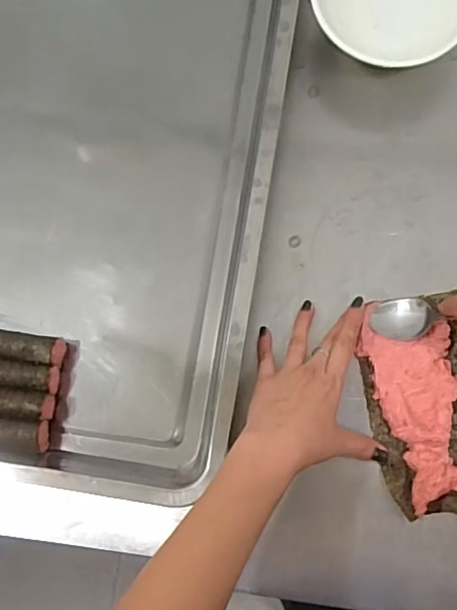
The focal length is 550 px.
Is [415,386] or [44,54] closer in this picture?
[415,386]

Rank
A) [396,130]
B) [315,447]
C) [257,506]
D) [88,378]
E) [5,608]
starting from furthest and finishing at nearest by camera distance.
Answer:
1. [5,608]
2. [396,130]
3. [88,378]
4. [315,447]
5. [257,506]

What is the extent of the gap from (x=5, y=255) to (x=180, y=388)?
214 millimetres

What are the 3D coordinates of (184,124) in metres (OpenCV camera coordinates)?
(-0.039, -0.162, 0.573)

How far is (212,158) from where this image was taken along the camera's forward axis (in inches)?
21.86

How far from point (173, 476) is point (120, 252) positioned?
214 mm

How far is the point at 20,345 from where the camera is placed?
19.42 inches

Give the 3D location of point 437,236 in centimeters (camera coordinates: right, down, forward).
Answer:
(20.0, -5.8, 53.7)

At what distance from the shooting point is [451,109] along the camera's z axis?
57.3 cm

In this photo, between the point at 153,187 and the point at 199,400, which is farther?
the point at 153,187

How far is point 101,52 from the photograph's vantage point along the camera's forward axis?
595 mm

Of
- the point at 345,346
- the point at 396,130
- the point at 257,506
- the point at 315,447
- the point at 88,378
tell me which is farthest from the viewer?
the point at 396,130

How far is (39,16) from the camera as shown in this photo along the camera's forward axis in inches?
23.82

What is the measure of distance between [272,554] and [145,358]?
208mm

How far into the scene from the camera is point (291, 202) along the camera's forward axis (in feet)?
1.78

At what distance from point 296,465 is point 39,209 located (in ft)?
1.15

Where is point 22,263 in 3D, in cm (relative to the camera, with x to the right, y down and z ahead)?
(-19.2, -3.1, 54.9)

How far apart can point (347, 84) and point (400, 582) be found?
46.4cm

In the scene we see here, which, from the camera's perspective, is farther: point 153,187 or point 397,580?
point 153,187

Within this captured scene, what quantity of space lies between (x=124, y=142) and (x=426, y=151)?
29.1 centimetres

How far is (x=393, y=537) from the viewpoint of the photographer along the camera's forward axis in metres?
0.43

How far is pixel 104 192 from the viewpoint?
0.55 metres

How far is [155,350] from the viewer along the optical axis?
1.663ft
